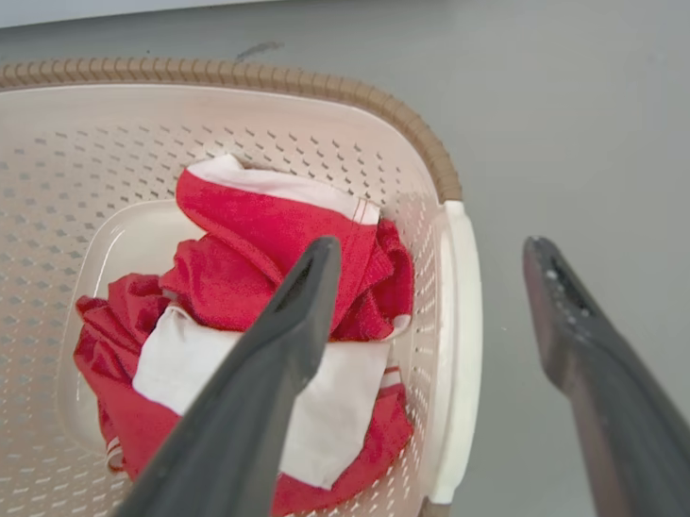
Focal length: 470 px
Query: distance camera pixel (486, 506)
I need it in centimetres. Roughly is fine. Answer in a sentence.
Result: Pixel (486, 506) is at a depth of 32 centimetres.
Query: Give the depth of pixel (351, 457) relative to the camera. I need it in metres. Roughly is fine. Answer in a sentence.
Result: In camera coordinates, pixel (351, 457) has a depth of 0.28 metres.
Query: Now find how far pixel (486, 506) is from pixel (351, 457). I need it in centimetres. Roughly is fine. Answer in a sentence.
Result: The estimated distance from pixel (486, 506) to pixel (351, 457) is 12 centimetres.
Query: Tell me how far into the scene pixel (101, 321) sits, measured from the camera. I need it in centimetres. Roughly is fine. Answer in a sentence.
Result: Measured from the camera, pixel (101, 321) is 32 centimetres away.
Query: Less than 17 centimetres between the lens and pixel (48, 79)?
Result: no
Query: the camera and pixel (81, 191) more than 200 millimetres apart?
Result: yes
